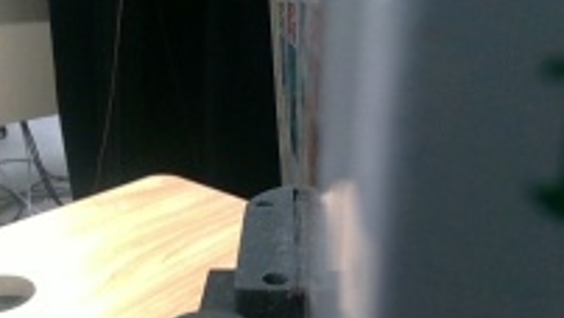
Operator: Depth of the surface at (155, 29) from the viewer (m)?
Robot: 1.51m
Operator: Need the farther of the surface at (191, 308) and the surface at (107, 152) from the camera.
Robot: The surface at (107, 152)
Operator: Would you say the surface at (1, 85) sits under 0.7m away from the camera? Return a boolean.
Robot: False
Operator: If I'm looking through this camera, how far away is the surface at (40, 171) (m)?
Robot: 1.86m
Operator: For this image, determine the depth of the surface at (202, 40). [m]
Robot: 1.63m
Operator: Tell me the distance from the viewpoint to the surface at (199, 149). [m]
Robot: 1.75m
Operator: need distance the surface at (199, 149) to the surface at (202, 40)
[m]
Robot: 0.31m
